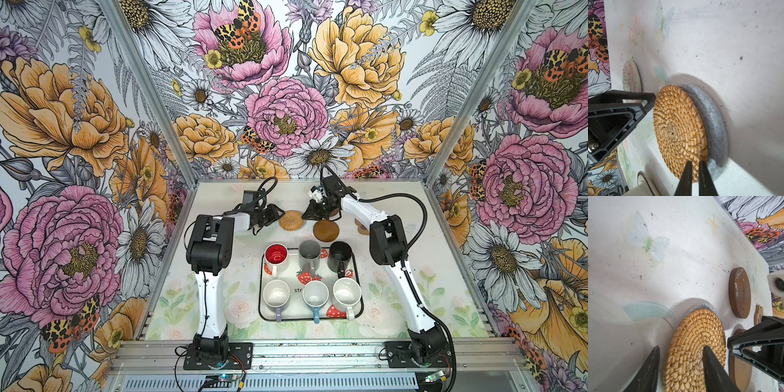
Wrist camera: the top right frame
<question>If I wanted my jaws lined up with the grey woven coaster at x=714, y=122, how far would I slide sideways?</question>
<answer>2 cm right</answer>
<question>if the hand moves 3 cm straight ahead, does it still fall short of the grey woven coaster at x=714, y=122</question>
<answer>No</answer>
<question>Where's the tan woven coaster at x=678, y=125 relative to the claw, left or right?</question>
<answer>Left</answer>
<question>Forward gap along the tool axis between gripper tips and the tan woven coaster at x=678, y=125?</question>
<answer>Approximately 4 cm</answer>
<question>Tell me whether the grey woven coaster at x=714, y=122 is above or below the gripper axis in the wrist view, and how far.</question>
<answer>3 cm up</answer>
